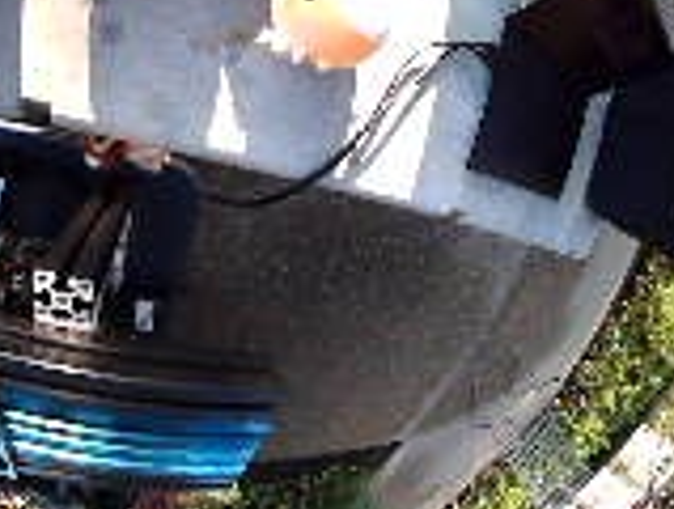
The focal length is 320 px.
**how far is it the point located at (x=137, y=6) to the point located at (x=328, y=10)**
7.5 inches

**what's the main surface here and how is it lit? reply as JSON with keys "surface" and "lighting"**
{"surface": "rough grey-brown area beside a pale flat strip", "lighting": "bright sunlight with hard shadows"}

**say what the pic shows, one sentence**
A blurry, tilted view of a dark grey-brown surface next to a pale strip, with a black cable, a rounded orange object, dark boxy shapes, greenery and some blue and black hardware around the edges.

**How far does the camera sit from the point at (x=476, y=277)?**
59.9 inches

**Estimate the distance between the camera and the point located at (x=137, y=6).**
8.2 inches

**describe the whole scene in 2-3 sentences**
A rough grey-brown surface fills the middle, with a sunlit pale strip above it and a curved pale border on the right with green plants beyond. A black cable runs from the dark boxy shapes at upper right down toward the left, and a rounded orange object sits at the top edge. At lower left there's dark hardware with a black and white patterned square, and a shiny blue striped part below it.

